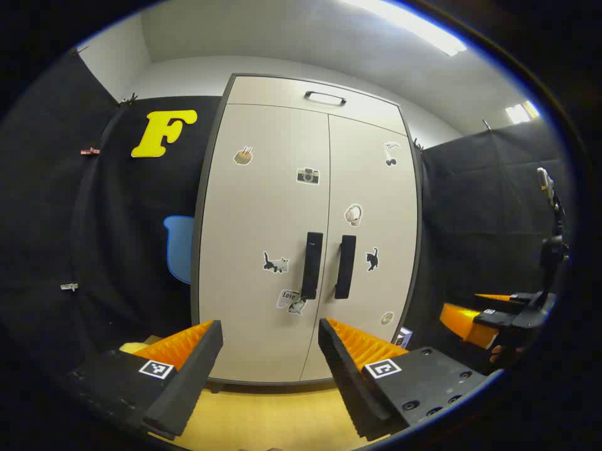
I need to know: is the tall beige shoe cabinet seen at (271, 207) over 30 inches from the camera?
No.
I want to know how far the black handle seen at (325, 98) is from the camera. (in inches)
17.1 inches.
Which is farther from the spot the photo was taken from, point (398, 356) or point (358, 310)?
Point (358, 310).
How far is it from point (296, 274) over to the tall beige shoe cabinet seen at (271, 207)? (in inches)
6.3 inches.
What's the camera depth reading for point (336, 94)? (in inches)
17.5 inches.
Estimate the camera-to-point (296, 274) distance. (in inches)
15.4 inches.
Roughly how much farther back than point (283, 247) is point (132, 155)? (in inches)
9.0 inches.
